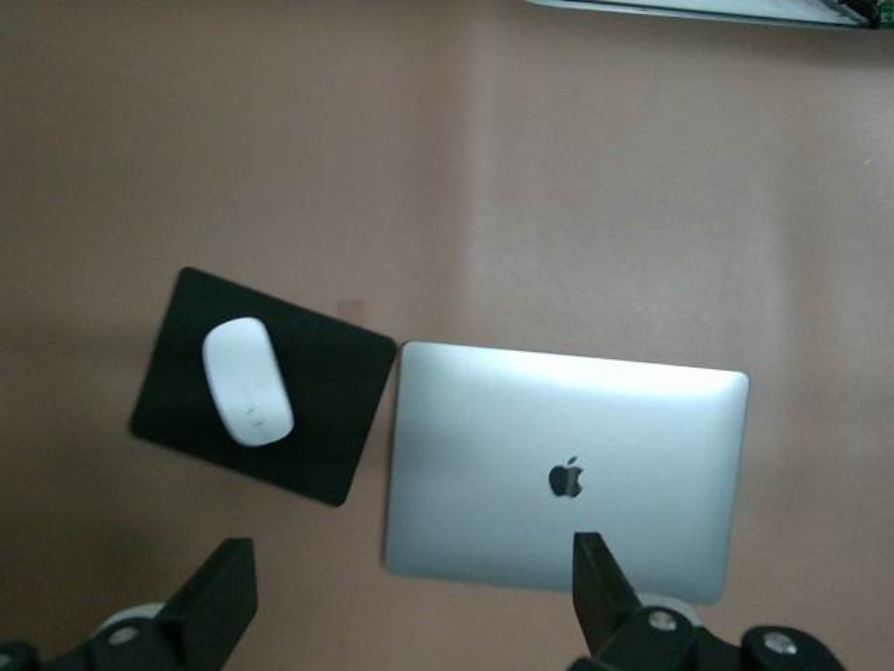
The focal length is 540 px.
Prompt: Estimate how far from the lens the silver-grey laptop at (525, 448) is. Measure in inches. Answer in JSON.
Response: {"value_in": 18.7}

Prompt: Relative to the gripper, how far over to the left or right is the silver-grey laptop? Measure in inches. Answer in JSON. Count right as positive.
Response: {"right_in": 2.9}

